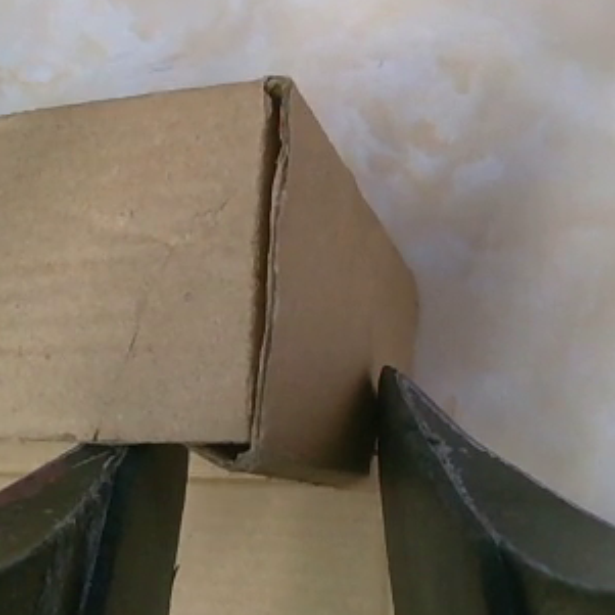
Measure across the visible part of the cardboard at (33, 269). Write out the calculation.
Physical span ~ 4.9 cm
Endpoints: (33, 113), (33, 440)
Span in pixels = 440 - 113 = 327 px
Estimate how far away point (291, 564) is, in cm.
18.4
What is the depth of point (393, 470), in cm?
12.6
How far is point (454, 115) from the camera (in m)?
0.197
